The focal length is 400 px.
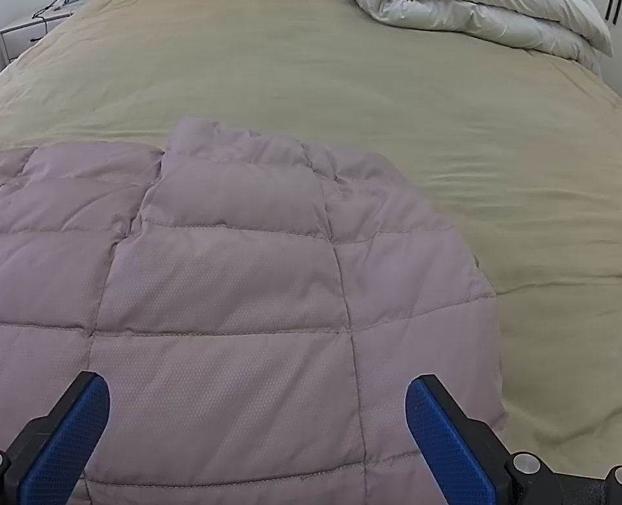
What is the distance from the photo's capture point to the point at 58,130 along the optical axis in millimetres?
418

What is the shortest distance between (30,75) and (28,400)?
2.211 feet

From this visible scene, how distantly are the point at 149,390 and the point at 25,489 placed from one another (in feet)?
0.392

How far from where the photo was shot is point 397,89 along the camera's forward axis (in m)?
0.529

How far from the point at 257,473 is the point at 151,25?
2.860 feet

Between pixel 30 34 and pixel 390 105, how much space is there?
167.5 centimetres

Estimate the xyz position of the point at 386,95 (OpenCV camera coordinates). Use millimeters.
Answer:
(103, -207, 509)

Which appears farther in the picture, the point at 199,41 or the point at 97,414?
the point at 199,41

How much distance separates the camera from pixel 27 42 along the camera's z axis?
128.0 cm

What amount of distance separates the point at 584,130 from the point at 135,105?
2.256 feet

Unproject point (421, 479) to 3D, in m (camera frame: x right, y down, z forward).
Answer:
(0.052, 0.099, 0.157)

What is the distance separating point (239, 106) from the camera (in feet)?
1.514

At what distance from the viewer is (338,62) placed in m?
0.585

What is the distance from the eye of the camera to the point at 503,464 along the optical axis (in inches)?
2.83

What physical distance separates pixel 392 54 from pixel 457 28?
0.301m

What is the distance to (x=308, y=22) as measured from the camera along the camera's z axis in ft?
2.455

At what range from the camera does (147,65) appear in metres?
0.556

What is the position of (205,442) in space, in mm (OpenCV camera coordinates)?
(-45, 84, 162)

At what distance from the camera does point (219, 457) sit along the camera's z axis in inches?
6.28

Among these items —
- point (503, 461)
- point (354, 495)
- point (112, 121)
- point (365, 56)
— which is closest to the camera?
point (503, 461)

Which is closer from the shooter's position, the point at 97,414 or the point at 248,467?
the point at 97,414

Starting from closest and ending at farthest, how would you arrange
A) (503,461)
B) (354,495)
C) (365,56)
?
(503,461), (354,495), (365,56)

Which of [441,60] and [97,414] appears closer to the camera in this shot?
[97,414]
